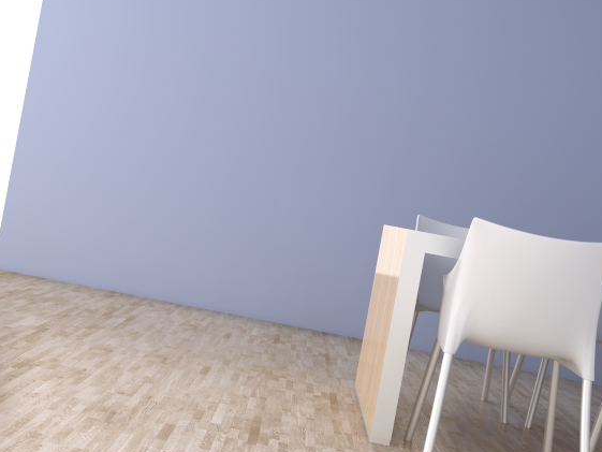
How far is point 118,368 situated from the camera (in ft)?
11.8

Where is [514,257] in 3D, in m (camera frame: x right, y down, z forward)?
(0.64, 0.09, 2.92)

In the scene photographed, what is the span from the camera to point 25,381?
309 cm

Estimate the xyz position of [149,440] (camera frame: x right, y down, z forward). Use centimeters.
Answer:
(-43, 60, 269)

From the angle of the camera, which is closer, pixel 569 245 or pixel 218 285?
pixel 569 245

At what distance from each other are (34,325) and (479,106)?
3.09 metres

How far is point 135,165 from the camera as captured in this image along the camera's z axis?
19.4 ft

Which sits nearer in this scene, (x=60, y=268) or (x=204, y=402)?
(x=204, y=402)

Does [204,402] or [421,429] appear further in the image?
[421,429]

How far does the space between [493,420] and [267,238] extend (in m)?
2.24

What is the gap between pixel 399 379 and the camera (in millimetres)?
3208

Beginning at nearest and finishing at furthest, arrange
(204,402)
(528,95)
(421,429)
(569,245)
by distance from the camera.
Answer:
(569,245), (204,402), (421,429), (528,95)

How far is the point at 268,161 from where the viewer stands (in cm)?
590

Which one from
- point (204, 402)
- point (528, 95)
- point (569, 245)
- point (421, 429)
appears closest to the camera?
point (569, 245)

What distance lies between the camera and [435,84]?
5.89m

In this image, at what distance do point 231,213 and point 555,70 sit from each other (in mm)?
2164

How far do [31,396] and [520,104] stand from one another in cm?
390

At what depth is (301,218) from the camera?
19.4 feet

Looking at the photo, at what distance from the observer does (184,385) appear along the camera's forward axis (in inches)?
138

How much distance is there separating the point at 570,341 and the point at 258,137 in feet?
10.6

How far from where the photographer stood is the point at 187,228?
233 inches

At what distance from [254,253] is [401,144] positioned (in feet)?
3.71

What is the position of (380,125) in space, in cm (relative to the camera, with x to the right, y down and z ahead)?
(49, -62, 590)
